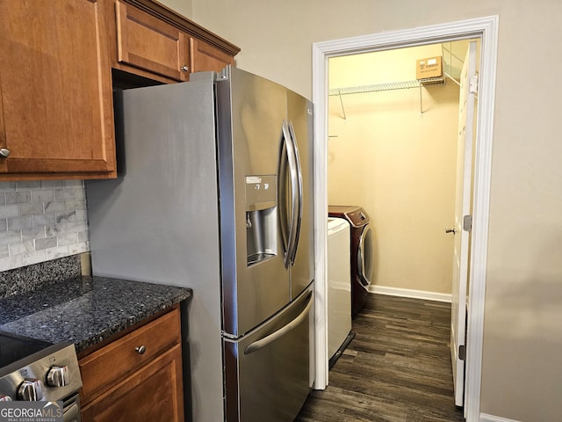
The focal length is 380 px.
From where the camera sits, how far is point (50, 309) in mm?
1348

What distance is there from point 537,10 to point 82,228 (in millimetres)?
2325

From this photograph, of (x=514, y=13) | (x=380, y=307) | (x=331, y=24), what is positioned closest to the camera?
(x=514, y=13)

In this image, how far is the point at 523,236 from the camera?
1841 mm

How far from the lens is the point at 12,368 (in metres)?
0.90

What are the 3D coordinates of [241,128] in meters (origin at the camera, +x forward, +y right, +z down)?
(1.46, -0.15, -0.32)

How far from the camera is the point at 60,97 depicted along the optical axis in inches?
51.6

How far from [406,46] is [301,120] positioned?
2.27 feet

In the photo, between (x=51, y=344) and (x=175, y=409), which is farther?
(x=175, y=409)

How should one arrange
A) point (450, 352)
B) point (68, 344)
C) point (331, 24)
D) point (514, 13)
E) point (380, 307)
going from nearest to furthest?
point (68, 344) < point (514, 13) < point (331, 24) < point (450, 352) < point (380, 307)

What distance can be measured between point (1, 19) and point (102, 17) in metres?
0.39

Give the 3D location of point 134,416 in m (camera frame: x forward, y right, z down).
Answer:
(1.34, -0.52, 0.73)

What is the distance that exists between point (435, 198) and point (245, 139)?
295 centimetres

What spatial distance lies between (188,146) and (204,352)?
85cm

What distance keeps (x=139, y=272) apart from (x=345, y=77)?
10.8 feet

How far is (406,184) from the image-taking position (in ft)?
13.1

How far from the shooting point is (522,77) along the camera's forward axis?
1.78m

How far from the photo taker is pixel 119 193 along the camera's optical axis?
5.47 ft

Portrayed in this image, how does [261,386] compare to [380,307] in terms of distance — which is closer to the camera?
[261,386]

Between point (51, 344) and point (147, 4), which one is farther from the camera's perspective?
point (147, 4)

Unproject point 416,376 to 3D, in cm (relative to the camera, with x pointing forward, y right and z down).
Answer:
(255, 91, 111)

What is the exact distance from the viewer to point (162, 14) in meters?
1.69

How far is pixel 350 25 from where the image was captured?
6.77ft
